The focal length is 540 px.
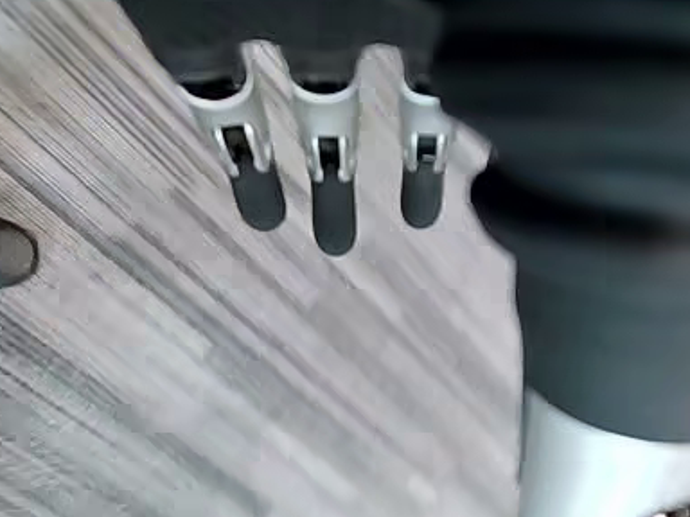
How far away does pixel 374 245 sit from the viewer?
0.63 metres

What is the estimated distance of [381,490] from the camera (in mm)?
617

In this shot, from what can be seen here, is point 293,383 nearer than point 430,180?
No

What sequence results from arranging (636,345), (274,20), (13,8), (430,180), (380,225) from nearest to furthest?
(636,345) → (274,20) → (430,180) → (13,8) → (380,225)

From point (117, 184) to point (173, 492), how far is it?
0.30 m

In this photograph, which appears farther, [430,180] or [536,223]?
[430,180]

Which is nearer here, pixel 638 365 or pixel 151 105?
pixel 638 365

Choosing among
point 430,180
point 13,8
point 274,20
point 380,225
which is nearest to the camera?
point 274,20

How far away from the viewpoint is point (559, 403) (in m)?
0.08

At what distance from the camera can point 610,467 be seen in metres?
0.07

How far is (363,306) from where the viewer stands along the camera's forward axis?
2.028ft

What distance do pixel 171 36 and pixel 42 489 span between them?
0.54 m

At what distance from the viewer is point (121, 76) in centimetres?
53.9

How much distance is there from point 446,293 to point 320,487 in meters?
0.27

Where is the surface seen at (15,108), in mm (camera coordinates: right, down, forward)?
(-275, -123, 507)

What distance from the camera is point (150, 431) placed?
21.19 inches

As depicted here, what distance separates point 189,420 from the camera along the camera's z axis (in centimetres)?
55.1

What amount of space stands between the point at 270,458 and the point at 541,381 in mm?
547

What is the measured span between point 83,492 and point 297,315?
0.27m

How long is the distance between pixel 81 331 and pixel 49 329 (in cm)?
2.5

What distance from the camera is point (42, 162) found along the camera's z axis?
51.3cm

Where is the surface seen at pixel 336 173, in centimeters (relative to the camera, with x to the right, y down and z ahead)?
(-0.2, -2.7, 18.0)

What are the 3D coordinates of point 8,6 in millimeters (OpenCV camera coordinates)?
(-276, -205, 509)
